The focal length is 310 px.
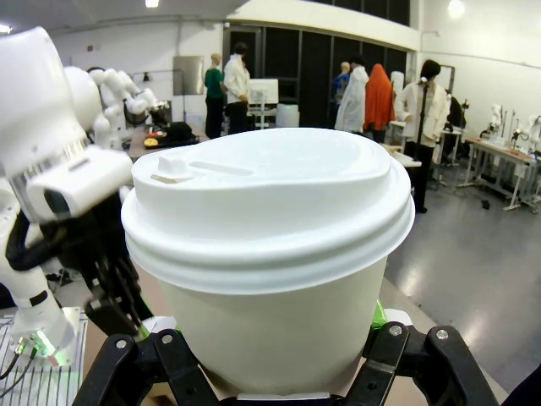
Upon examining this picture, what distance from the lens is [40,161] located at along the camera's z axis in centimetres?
19.6

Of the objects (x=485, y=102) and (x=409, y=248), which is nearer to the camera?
(x=409, y=248)

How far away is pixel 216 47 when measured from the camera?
5698 mm

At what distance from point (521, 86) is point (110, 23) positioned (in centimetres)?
817.8

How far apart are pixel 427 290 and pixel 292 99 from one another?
5509mm

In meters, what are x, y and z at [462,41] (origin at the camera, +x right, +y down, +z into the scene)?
(4.496, -3.936, 5.437)

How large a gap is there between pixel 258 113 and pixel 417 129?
301.9 centimetres

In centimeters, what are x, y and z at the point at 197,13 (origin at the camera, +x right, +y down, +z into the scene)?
(-140.1, -373.6, 496.7)

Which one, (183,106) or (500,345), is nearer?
(500,345)

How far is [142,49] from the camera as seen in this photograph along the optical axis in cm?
515.2

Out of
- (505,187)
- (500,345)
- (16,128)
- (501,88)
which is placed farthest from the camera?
(501,88)

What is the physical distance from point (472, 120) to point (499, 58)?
163.0 cm

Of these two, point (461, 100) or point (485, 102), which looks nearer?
point (485, 102)

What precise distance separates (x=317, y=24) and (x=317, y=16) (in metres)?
0.18

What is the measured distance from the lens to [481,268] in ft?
7.67

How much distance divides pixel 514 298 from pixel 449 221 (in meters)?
1.43

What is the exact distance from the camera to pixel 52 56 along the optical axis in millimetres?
196

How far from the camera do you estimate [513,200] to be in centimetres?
351.2

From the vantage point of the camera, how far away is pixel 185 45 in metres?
5.45

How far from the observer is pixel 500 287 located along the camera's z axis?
2.07m

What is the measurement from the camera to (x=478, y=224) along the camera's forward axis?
3142 mm

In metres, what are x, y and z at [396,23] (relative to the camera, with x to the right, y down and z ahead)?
(3.197, -4.710, 6.359)

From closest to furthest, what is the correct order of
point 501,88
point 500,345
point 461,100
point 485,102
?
1. point 500,345
2. point 501,88
3. point 485,102
4. point 461,100
